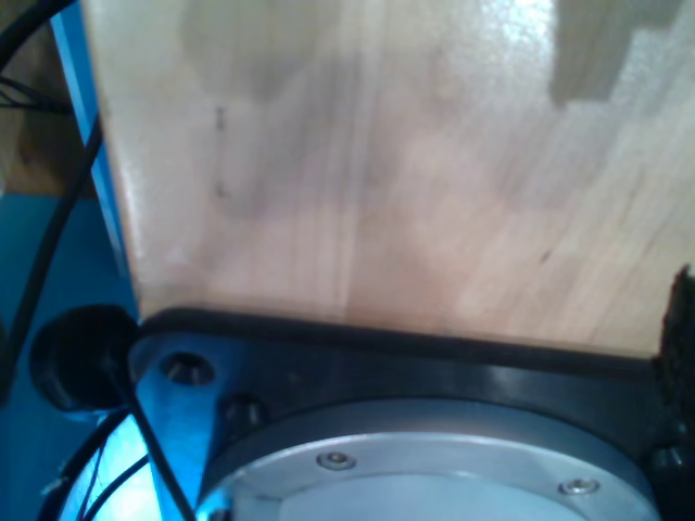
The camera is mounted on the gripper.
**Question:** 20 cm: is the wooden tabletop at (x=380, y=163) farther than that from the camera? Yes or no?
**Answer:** No

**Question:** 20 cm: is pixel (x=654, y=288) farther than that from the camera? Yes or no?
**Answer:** No

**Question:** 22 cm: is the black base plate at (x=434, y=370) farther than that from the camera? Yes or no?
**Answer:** No

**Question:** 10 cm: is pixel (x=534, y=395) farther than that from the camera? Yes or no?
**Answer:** Yes

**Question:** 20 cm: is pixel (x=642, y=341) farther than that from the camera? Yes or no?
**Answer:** No

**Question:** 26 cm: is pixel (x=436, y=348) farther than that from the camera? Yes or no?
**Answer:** No

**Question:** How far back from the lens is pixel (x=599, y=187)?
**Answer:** About 10.8 cm

